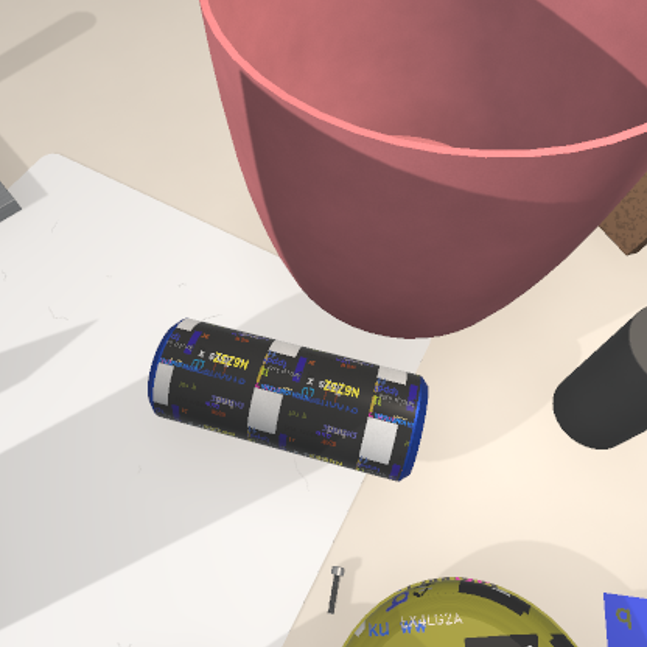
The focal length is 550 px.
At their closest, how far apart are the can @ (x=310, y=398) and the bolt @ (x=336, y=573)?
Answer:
Approx. 5 cm.
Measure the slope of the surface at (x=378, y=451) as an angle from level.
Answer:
Approx. 50°.
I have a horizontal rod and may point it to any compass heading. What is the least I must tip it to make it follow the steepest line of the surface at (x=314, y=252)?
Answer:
Approx. 84°.
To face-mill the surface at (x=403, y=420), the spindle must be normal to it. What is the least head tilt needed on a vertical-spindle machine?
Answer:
Approx. 12°.
